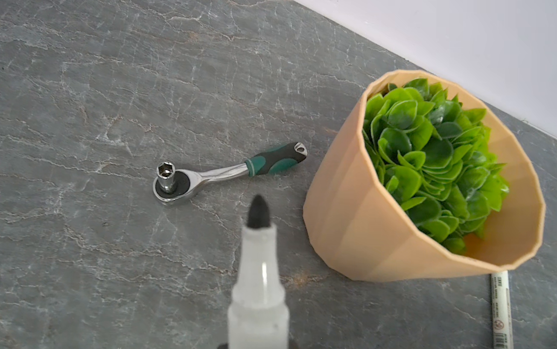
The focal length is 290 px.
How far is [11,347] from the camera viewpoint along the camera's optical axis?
165 millimetres

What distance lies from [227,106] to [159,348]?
0.735ft

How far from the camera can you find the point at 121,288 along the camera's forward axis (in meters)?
0.202

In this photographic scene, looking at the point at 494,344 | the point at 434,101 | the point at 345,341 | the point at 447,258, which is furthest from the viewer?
the point at 494,344

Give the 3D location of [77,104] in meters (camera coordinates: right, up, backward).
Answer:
(-0.189, 0.061, -0.258)

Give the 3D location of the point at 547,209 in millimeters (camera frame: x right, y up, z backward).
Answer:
(353, -45, -416)

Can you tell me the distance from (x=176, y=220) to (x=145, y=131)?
9.1 cm

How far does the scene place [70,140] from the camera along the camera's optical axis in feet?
0.787

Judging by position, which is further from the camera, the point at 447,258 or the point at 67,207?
the point at 67,207

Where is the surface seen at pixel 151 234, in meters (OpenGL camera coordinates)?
(-0.106, -0.046, -0.227)

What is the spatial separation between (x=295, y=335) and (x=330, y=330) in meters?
0.032

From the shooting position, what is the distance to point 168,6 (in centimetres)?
35.7

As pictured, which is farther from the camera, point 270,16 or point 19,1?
point 270,16

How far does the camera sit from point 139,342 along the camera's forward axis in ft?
0.626

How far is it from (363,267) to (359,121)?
0.104 meters

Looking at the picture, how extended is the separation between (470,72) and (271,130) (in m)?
0.348

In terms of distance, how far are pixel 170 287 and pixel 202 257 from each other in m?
0.034

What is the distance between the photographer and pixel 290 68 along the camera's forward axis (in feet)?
1.232

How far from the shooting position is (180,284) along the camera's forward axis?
21.8 cm

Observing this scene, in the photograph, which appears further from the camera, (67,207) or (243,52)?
(243,52)

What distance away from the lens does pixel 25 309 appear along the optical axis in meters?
0.176

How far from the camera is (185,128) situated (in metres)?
0.285

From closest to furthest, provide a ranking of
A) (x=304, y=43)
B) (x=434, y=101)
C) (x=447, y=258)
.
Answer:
1. (x=447, y=258)
2. (x=434, y=101)
3. (x=304, y=43)
